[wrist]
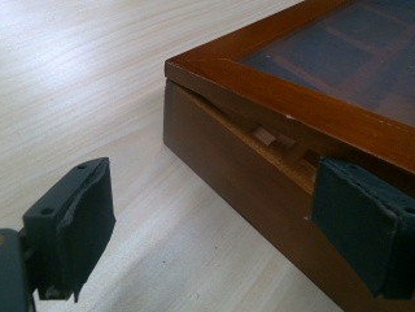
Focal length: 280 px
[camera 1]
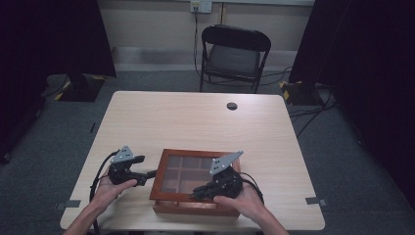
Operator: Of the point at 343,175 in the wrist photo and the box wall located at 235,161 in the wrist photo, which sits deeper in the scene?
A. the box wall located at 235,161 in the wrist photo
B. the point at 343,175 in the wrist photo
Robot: A. the box wall located at 235,161 in the wrist photo
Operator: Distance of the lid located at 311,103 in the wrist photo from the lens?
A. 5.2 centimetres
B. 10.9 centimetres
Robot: B. 10.9 centimetres
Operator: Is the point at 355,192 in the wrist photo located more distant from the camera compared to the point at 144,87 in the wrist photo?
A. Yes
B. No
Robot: B. No
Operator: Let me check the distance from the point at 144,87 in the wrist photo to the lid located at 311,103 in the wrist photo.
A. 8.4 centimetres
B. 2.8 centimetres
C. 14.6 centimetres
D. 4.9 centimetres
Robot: C. 14.6 centimetres
